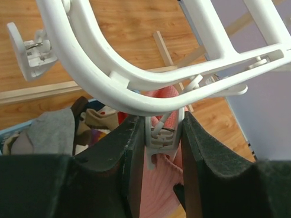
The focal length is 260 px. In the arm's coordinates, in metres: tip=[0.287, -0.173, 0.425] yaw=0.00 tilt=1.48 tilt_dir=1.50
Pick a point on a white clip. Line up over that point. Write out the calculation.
White clip: pixel (164, 136)
Where the gripper would land: (163, 114)
Gap right in the picture ≈ -0.005 m
Gap up in the picture ≈ -0.017 m
Picture right, in the arm's axes = (cos(yaw), sin(yaw)) = (cos(0.00), sin(0.00)) = (1.000, 0.000)
Picture up, in the arm's axes = (-sin(yaw), cos(yaw)) = (0.000, 1.000)
Move = gap right × picture right + gap up × picture up = -0.005 × (1.000, 0.000) + (-0.017) × (0.000, 1.000) = (-0.005, -0.017) m
Goal = tip + move = (0.287, -0.173) + (-0.005, -0.017) = (0.282, -0.190) m
Length of the move = √((-0.005)² + (-0.017)²) = 0.018 m
Already lined up (within 0.02 m)? 0.018 < 0.02, so yes
